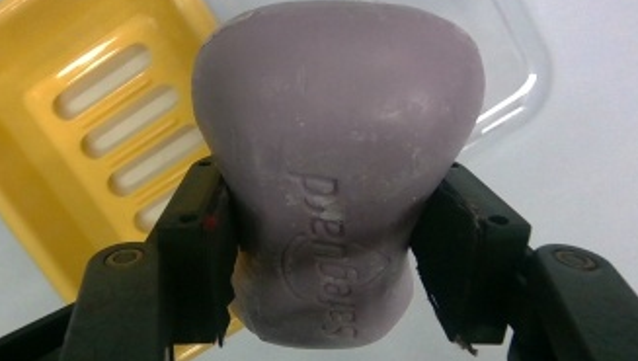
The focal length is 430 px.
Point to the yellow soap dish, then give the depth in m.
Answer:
(16, 116), 0.142 m

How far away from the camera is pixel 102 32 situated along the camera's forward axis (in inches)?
5.57

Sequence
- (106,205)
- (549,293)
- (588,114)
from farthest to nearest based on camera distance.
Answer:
(588,114), (106,205), (549,293)

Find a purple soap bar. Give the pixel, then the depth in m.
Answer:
(338, 153), 0.069 m

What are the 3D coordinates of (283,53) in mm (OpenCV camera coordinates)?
(-6, -20, 67)

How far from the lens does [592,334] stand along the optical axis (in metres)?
0.056

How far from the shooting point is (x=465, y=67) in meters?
0.075

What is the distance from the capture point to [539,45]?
6.69 inches

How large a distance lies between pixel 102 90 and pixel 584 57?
185 mm

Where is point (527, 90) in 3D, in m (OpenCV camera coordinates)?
(0.082, -0.035, 0.173)

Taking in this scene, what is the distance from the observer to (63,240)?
0.461 feet

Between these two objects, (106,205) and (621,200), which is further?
(621,200)

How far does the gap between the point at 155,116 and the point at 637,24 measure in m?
0.188

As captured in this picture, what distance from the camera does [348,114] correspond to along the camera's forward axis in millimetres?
66

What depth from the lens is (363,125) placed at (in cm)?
6.7

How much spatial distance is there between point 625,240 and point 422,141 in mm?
166

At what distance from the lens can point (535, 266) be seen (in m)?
0.069

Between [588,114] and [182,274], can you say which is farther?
[588,114]
